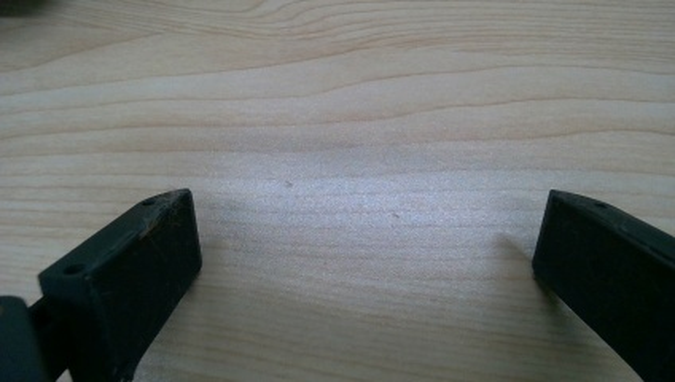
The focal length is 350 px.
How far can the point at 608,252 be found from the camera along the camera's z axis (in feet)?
0.227

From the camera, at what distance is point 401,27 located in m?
0.153

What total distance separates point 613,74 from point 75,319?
19.1cm

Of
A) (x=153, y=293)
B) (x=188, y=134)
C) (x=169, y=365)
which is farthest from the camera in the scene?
(x=188, y=134)

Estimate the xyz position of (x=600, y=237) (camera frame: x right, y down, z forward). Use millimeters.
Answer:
(55, 10, 71)

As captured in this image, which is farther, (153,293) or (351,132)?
(351,132)

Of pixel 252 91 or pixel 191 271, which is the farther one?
pixel 252 91

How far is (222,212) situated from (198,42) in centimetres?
8.0

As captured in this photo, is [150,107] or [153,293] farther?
[150,107]

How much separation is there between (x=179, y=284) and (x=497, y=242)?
0.312ft

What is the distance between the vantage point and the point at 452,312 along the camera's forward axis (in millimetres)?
104

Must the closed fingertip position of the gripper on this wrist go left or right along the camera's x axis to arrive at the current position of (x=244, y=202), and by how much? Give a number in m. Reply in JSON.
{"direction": "left", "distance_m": 0.040}

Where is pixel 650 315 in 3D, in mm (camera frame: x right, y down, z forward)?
(56, 23, 62)

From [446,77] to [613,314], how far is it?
0.102m

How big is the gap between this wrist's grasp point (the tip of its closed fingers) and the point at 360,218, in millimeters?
5

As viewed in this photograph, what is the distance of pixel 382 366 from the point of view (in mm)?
98

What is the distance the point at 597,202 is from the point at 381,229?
5.9 cm

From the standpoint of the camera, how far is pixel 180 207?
8.1 cm

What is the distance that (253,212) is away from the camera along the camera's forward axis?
117mm

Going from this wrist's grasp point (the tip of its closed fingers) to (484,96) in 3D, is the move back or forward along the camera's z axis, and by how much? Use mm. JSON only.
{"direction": "forward", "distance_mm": 25}

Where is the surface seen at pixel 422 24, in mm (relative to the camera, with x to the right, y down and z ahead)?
(38, -74, 154)

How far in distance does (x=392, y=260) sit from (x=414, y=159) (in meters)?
0.038

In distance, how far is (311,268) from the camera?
0.109m

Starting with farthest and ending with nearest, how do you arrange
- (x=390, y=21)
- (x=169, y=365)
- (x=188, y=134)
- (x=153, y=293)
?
1. (x=390, y=21)
2. (x=188, y=134)
3. (x=169, y=365)
4. (x=153, y=293)

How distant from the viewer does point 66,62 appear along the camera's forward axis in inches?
5.63

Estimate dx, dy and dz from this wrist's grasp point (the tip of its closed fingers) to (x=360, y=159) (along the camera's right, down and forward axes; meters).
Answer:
(0.000, -0.018, 0.013)

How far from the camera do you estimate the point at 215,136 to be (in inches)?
5.08
